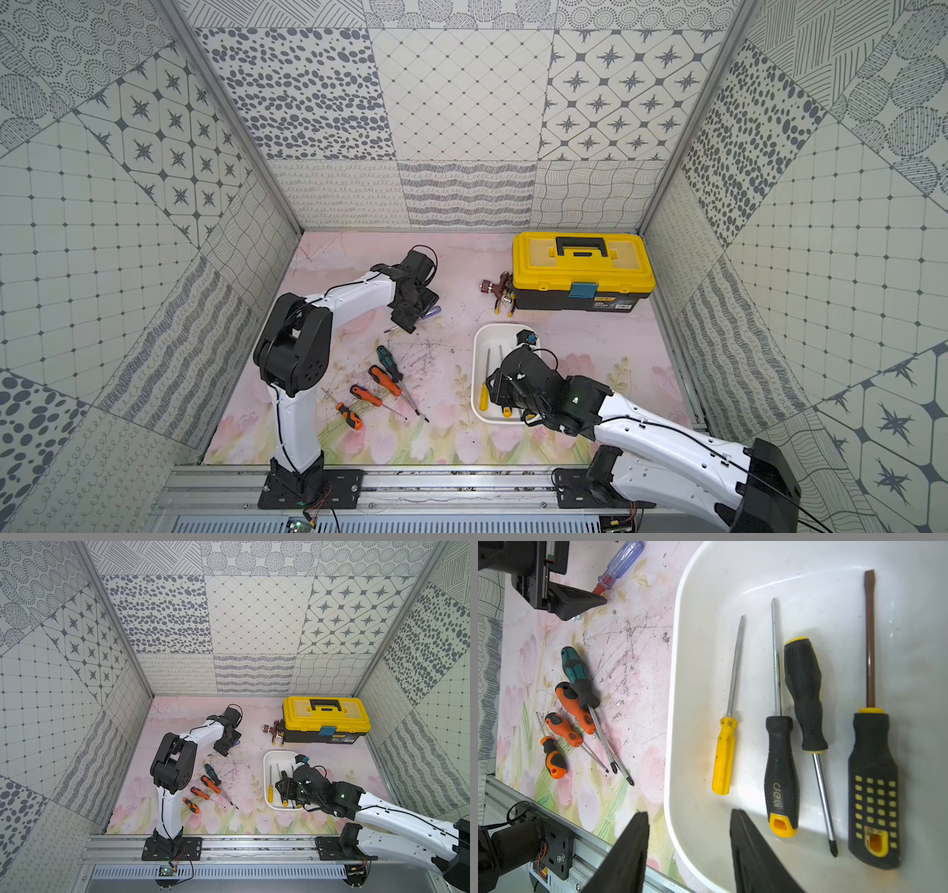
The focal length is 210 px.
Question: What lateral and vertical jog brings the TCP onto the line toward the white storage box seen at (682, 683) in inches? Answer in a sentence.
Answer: Move 0.2 inches left and 0.9 inches up to align with the white storage box seen at (682, 683).

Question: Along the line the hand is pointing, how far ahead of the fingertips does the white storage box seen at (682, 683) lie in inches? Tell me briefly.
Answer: Around 4.0 inches forward.

